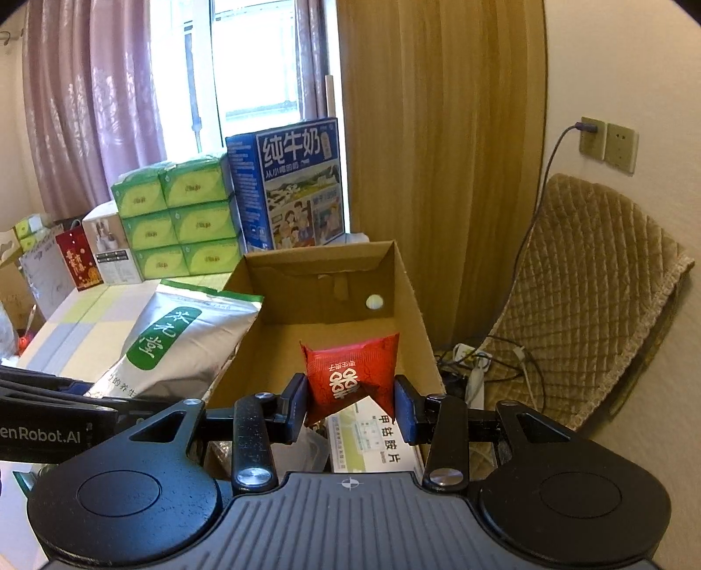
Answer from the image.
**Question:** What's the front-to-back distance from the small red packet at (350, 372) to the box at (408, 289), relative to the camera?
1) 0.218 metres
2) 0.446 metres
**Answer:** 1)

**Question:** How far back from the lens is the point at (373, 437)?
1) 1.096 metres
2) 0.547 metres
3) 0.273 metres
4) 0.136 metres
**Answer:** 3)

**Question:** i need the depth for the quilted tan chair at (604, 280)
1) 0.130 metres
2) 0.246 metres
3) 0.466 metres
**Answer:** 3)

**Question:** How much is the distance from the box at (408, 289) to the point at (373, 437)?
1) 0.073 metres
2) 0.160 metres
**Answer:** 2)

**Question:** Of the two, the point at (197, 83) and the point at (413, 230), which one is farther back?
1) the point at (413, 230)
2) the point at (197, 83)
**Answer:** 2)

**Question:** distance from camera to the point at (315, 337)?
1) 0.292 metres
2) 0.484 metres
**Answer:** 2)

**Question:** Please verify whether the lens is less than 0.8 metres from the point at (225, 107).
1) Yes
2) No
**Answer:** 2)

